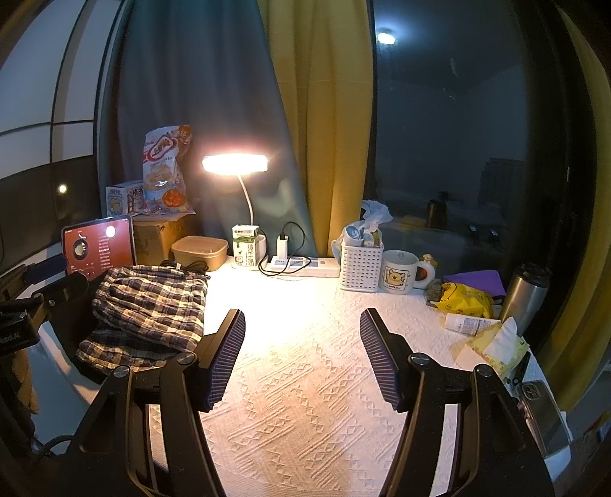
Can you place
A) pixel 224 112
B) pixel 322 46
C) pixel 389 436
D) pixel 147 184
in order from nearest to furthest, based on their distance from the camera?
pixel 389 436, pixel 322 46, pixel 224 112, pixel 147 184

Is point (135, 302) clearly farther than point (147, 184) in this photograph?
No

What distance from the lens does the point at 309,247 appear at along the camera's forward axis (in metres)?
0.681

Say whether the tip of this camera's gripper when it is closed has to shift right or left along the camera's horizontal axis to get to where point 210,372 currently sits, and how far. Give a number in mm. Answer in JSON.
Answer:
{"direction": "left", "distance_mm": 33}

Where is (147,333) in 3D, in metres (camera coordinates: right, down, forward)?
(-0.268, 0.151, 0.320)

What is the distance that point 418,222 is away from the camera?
78.7cm

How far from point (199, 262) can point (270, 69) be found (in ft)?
1.745

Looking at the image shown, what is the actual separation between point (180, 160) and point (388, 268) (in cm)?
69.0

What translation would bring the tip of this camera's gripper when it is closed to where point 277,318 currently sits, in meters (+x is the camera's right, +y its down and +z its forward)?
(-0.056, 0.116, 0.352)

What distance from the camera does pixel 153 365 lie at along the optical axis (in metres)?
0.304

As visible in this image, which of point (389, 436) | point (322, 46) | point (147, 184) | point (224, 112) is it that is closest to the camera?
point (389, 436)

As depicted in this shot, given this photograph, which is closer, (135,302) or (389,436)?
(389,436)

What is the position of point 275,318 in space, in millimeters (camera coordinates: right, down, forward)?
(-58, 153, 481)

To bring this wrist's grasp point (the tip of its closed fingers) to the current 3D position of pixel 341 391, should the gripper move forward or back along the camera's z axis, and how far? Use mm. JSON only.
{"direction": "forward", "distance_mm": 192}

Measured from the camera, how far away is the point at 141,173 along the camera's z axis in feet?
2.200

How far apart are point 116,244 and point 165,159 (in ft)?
0.979

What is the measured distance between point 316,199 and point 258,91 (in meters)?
0.316

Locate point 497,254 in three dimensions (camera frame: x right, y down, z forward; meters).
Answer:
(0.815, 0.031, 0.723)

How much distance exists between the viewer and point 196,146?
0.600m

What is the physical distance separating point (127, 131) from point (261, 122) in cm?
56.7

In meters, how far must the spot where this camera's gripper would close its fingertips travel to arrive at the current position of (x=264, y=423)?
0.258

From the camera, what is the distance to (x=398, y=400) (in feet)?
0.202

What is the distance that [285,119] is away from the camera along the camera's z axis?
47.5cm

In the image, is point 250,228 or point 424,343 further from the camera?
point 250,228

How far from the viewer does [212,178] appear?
2.098 feet

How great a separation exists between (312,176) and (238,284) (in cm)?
33.7

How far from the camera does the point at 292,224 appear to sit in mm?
646
